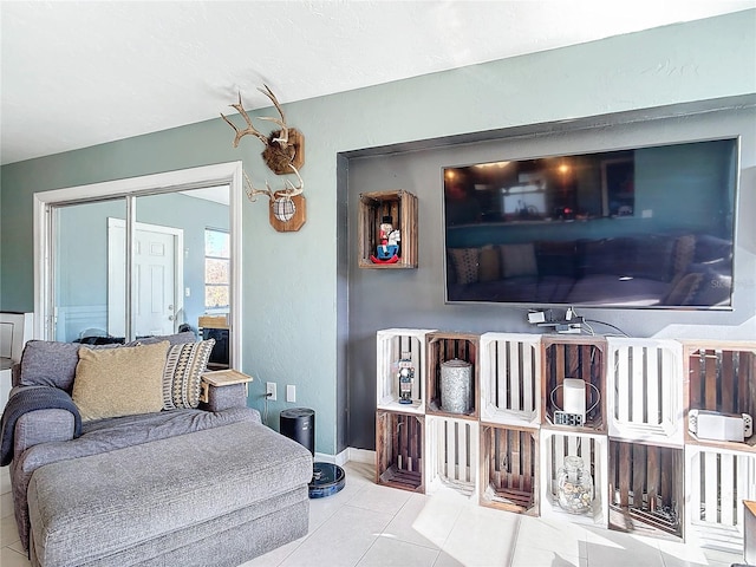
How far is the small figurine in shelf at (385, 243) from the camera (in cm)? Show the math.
Opposite edges: (390, 216), (376, 264)
Actual span ≈ 30.9 cm
Apparent span = √((390 - 376)² + (264 - 216)²) = 50 px
Focal length ≈ 450 px
Distance = focal length × actual span / apparent span = 450 × 30.9 / 50 = 278.1 cm
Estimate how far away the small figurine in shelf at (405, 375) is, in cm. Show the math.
Opposite edges: (406, 351), (406, 404)
Actual span ≈ 31.7 cm
Apparent span = 404 - 351 = 53 px
Distance = focal length × actual span / apparent span = 450 × 31.7 / 53 = 269.2 cm
